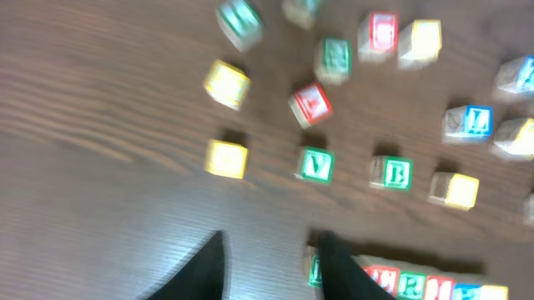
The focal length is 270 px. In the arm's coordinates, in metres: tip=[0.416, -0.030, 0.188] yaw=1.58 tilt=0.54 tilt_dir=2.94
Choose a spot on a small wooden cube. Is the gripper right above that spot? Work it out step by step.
Small wooden cube: at (309, 100)
Spot straight below the gripper: (244, 195)
Error right in the picture ~ 0.060 m
Error up in the picture ~ 0.096 m
Picture right, in the arm's axes = (cos(yaw), sin(yaw)) = (cos(1.58), sin(1.58)) = (-0.009, 1.000)
Picture up, in the arm's axes = (-sin(yaw), cos(yaw)) = (-1.000, -0.009)
Move = error right * picture right + error up * picture up = 0.060 * (-0.009, 1.000) + 0.096 * (-1.000, -0.009) = (-0.097, 0.059) m
New position = tip + move = (0.416, -0.030) + (-0.097, 0.059) = (0.319, 0.029) m
Length of the move = sqrt((-0.097)**2 + 0.059**2) = 0.114 m
Lined up (within 0.02 m)? 0.114 >= 0.02, so no
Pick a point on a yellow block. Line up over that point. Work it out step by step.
Yellow block: at (462, 190)
Spot straight below the gripper: (244, 195)
Error right in the picture ~ 0.226 m
Error up in the picture ~ 0.009 m
Picture right, in the arm's axes = (cos(yaw), sin(yaw)) = (cos(1.58), sin(1.58)) = (-0.009, 1.000)
Picture up, in the arm's axes = (-sin(yaw), cos(yaw)) = (-1.000, -0.009)
Move = error right * picture right + error up * picture up = 0.226 * (-0.009, 1.000) + 0.009 * (-1.000, -0.009) = (-0.011, 0.226) m
New position = tip + move = (0.416, -0.030) + (-0.011, 0.226) = (0.405, 0.196) m
Length of the move = sqrt((-0.011)**2 + 0.226**2) = 0.226 m
Lined up before moving (within 0.02 m)? 0.226 >= 0.02, so no
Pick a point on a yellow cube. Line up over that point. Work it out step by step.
Yellow cube: at (227, 153)
Spot straight below the gripper: (244, 195)
Error right in the picture ~ -0.019 m
Error up in the picture ~ 0.042 m
Picture right, in the arm's axes = (cos(yaw), sin(yaw)) = (cos(1.58), sin(1.58)) = (-0.009, 1.000)
Picture up, in the arm's axes = (-sin(yaw), cos(yaw)) = (-1.000, -0.009)
Move = error right * picture right + error up * picture up = -0.019 * (-0.009, 1.000) + 0.042 * (-1.000, -0.009) = (-0.042, -0.019) m
New position = tip + move = (0.416, -0.030) + (-0.042, -0.019) = (0.374, -0.049) m
Length of the move = sqrt((-0.042)**2 + (-0.019)**2) = 0.046 m
Lined up before moving (within 0.02 m)? 0.046 >= 0.02, so no
